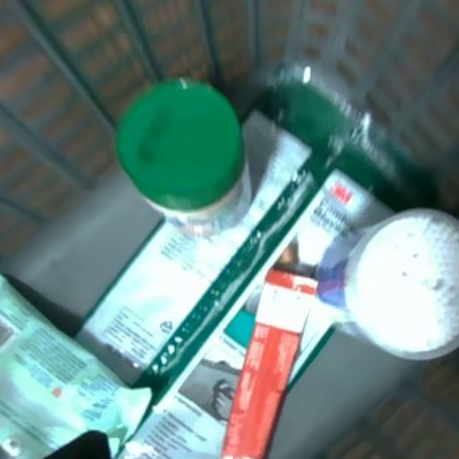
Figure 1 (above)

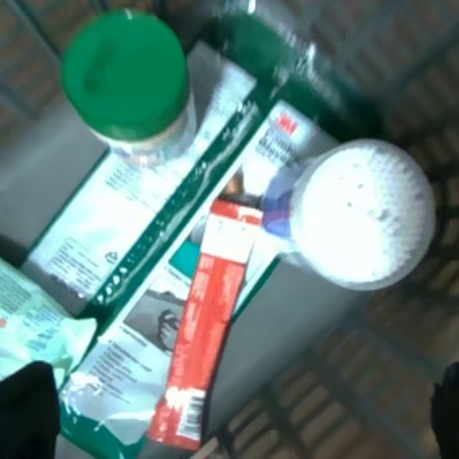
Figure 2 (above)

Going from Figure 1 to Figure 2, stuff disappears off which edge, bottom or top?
top

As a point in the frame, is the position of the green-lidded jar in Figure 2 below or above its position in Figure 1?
above

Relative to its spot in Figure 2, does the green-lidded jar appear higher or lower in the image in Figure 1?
lower

